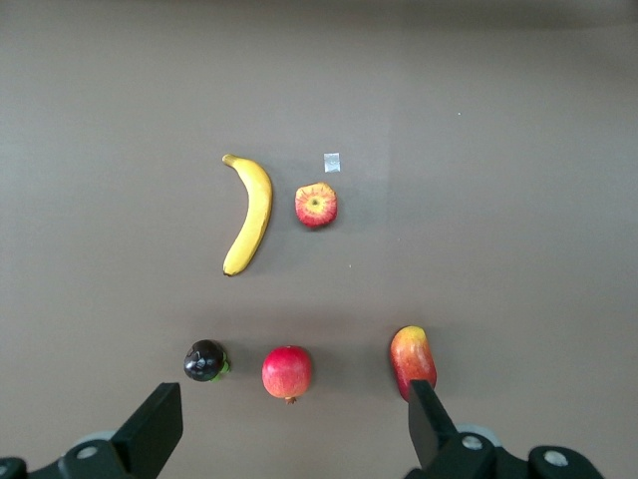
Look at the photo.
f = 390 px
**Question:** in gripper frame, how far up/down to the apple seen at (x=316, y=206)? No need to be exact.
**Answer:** It's 8 centimetres up in the gripper's frame.

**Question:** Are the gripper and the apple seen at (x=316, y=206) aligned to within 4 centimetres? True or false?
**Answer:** false

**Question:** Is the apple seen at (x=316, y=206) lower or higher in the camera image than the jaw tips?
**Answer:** The apple seen at (x=316, y=206) is higher in the camera image.

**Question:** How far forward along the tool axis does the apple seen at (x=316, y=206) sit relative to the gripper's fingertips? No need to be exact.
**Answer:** Roughly 41 centimetres ahead of the tips.

